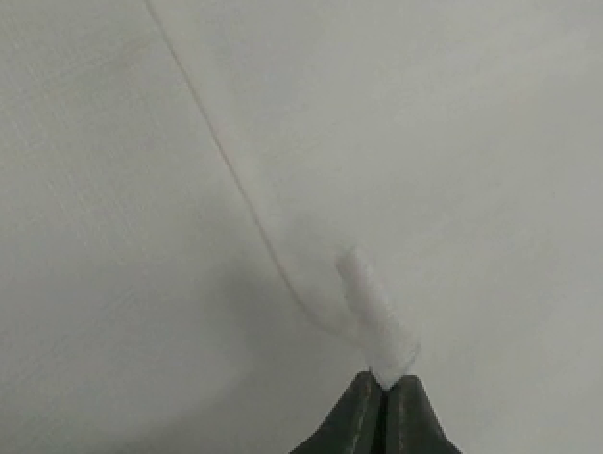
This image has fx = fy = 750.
Is the spot at (335, 56) more remote from the camera than the spot at (511, 22)?
No
Compute the depth of the spot at (198, 133) in camera coordinates. [centimeters]
15.8
Say which is more distant from the camera: the spot at (477, 74) or the spot at (586, 422).
spot at (586, 422)
Need depth of the spot at (139, 295) from the camera. [centimeters]
15.3
